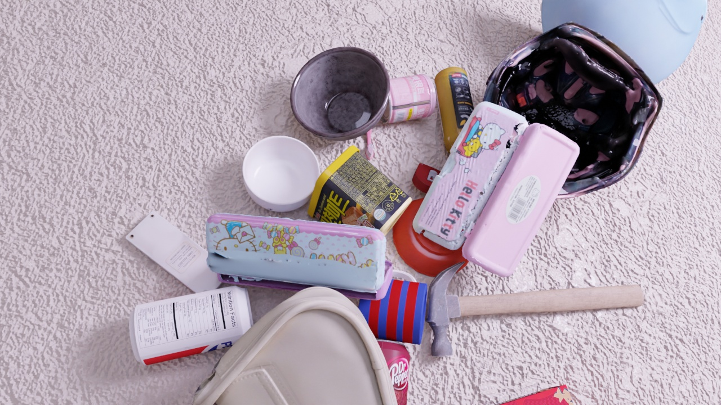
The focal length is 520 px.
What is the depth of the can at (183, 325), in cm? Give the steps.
Endpoints: (130, 337), (251, 313)
Real size: about 14.6 cm
Apparent size = sqrt((251 - 130)^2 + (337 - 313)^2) = 123 px
Distance from the camera = focal length * real size / apparent size = 520 * 14.6 / 123 = 61.7 cm
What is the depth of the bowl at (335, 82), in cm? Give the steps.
Endpoints: (290, 93), (389, 93)
Real size: about 14.5 cm
Apparent size = 389 - 290 = 99 px
Distance from the camera = focal length * real size / apparent size = 520 * 14.5 / 99 = 76.2 cm
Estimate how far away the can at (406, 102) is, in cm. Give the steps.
Endpoints: (388, 98), (436, 98)
Real size: about 7.4 cm
Apparent size = 436 - 388 = 48 px
Distance from the camera = focal length * real size / apparent size = 520 * 7.4 / 48 = 80.2 cm
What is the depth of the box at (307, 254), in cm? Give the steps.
Endpoints: (206, 243), (385, 262)
Real size: about 21.3 cm
Apparent size = sqrt((385 - 206)^2 + (262 - 243)^2) = 180 px
Distance from the camera = focal length * real size / apparent size = 520 * 21.3 / 180 = 61.5 cm
